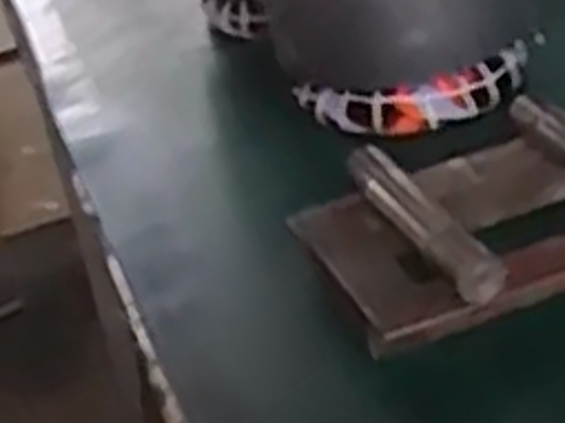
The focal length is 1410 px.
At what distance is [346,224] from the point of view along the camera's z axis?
0.706m

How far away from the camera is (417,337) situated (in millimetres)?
611

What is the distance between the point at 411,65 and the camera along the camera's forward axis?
86.4cm

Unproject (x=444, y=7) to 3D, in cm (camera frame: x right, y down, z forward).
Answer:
(9.7, -12.2, 84.0)

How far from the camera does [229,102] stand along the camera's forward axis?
3.311ft

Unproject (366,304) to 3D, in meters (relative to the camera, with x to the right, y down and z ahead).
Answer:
(0.038, 0.042, 0.640)

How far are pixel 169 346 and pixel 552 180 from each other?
21.3 cm

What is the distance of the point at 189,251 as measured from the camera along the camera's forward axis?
2.472 feet

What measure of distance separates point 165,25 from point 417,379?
555 mm

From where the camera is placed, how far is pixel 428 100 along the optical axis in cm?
83.0

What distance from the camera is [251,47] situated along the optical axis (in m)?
1.019

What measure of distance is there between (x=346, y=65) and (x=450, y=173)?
16.9 cm

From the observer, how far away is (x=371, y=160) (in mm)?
714

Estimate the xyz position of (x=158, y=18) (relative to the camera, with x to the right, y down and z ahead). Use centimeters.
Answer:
(-9.4, -14.8, 109.6)

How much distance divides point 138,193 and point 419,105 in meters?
0.171

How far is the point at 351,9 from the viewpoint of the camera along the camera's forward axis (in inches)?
33.13
